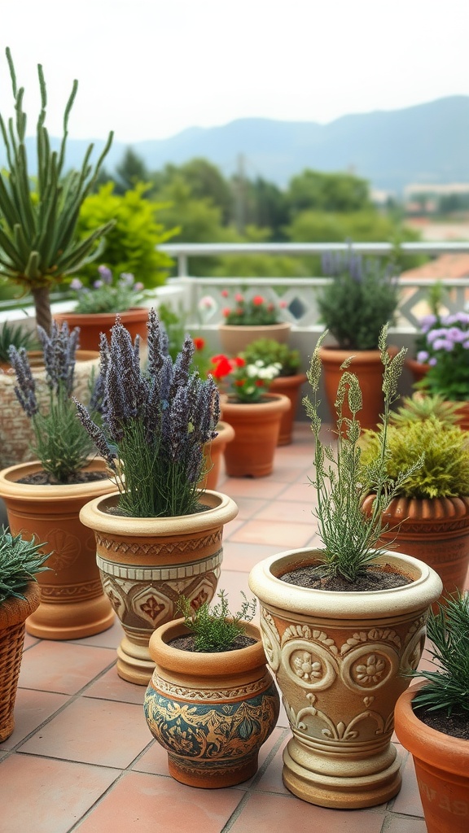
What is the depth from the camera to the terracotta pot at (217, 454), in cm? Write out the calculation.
Edges: (226, 423), (203, 488)
Physical size across the line of sight ~ 37.5 cm
Size in pixels = sqrt((226 - 203)**2 + (488 - 423)**2) = 69 px
Focal length ~ 870 px
Depth = focal length * physical size / size in pixels = 870 * 37.5 / 69 = 472.8 cm
